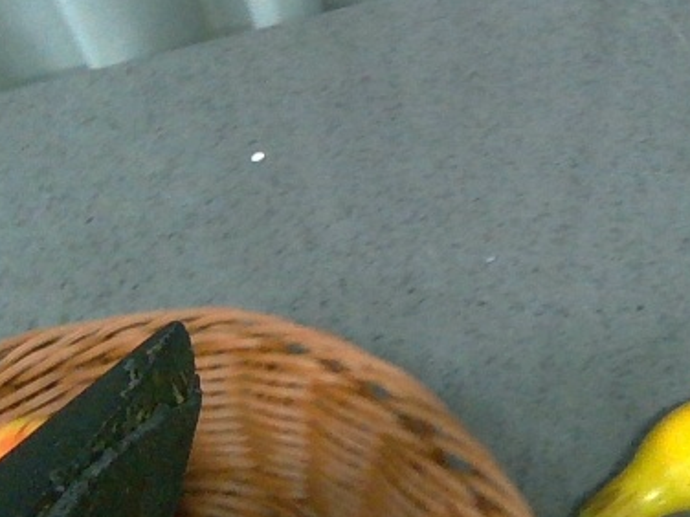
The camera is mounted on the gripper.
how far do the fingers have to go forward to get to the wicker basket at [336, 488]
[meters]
The wicker basket at [336, 488]: 0.073 m.
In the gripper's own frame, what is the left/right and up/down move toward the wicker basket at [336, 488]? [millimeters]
It's 35 mm to the left and 130 mm down.
